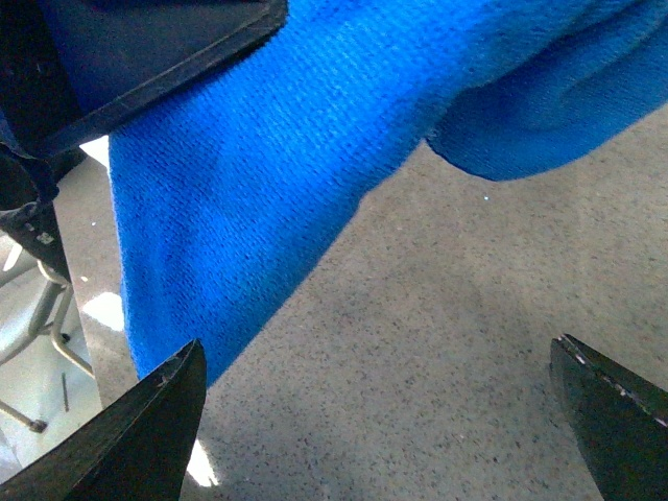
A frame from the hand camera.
1. how far the towel at pixel <270, 156> from the spot at <391, 277>
(in cm)
30.1 cm
2. In the actual world, the desktop at pixel <418, 344> is how far from the spot at <535, 383>, in cm?
9.3 cm
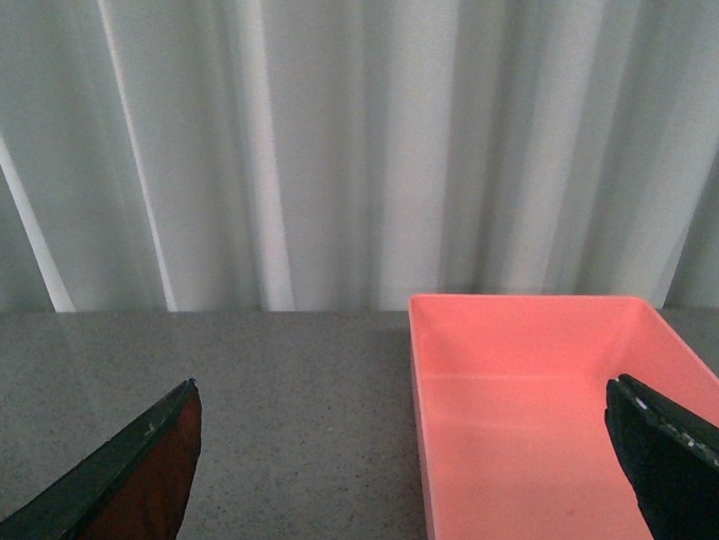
3. how far the spot at <56, 349> from the bin at pixel <535, 436>
(in cm)
57.0 cm
4. In the actual world, the spot at <311, 185> is how far from the spot at <440, 289>, in cm?
22.9 cm
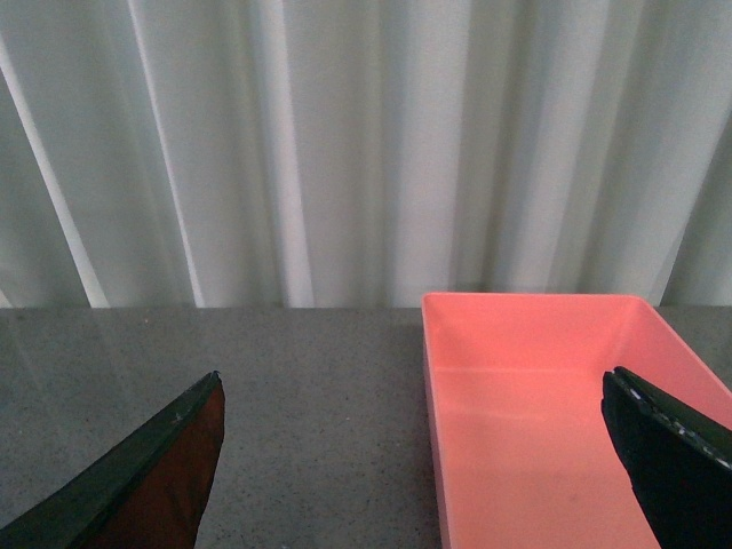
5. how far the spot at <494, 48> from the desktop at pixel <309, 390>
(in cm)
44.9 cm
6. In the actual world, the spot at <265, 38> is how far from the spot at <578, 243>, in cm?
49.3 cm
